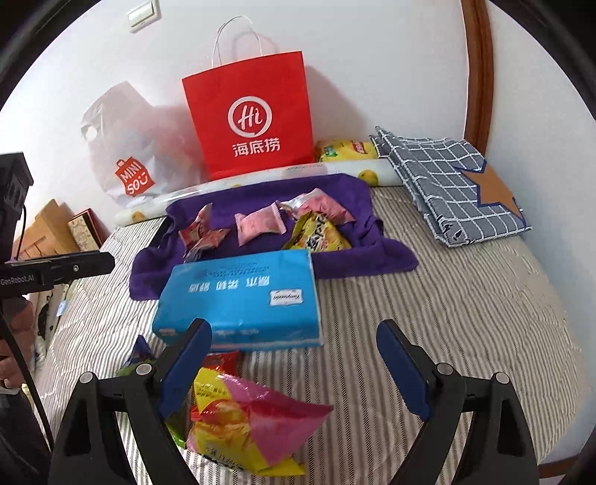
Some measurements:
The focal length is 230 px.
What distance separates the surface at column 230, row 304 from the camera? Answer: 7.3in.
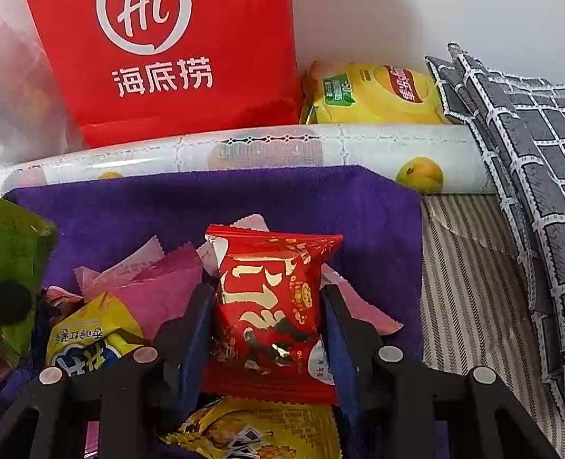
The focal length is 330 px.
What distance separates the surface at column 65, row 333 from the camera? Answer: 4.4in.
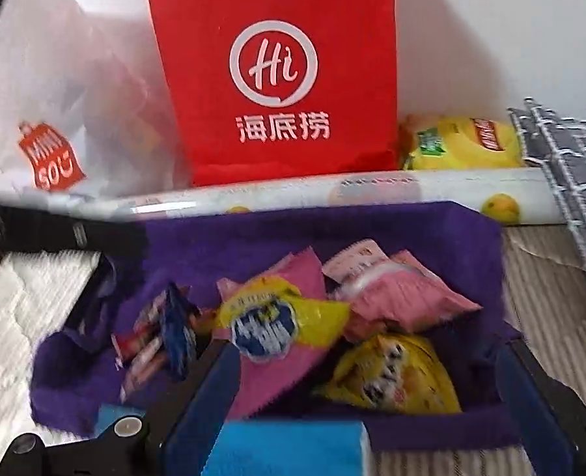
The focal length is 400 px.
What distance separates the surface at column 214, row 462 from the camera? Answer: 6.6in.
